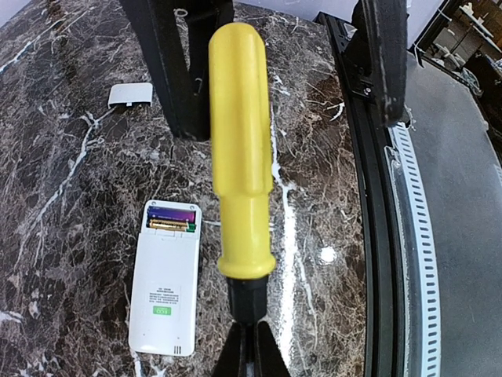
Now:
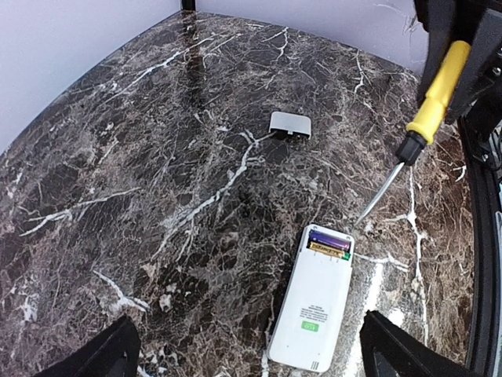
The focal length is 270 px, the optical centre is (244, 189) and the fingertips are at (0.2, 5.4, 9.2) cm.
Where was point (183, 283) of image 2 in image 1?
[44, 287]
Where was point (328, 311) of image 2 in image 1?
[178, 291]
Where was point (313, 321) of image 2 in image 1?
[164, 305]
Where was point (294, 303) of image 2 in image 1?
[142, 289]
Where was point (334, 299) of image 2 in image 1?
[184, 277]
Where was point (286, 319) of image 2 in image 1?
[137, 307]
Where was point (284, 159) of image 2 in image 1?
[123, 134]
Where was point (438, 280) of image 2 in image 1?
[314, 233]
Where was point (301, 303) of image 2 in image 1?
[149, 287]
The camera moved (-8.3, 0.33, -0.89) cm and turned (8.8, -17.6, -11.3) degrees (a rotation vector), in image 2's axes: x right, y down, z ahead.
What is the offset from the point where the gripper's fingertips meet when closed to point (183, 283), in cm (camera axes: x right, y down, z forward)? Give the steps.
In image 1: (44, 287)
Lens distortion: too large to triangulate
Depth ≈ 23.6 cm
Right of the camera ≈ -5.6 cm
Down from the camera ≈ 8.7 cm
From the fingertips = (right, down, depth) - fingertips = (-5.6, 8.7, 23.6) - (0.2, 5.4, 9.2) = (-5.8, 3.3, 14.4) cm
Would the fingertips close on that exact spot? no
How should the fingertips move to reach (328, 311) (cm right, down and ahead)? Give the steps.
In image 1: (178, 291)
Lens distortion: too large to triangulate
Depth ≈ 21.1 cm
Right of the camera ≈ 7.3 cm
Down from the camera ≈ 10.6 cm
From the fingertips = (right, down, depth) - fingertips = (7.3, 10.6, 21.1) - (0.2, 5.4, 9.2) = (7.1, 5.2, 11.9) cm
Would the fingertips close on that exact spot? no
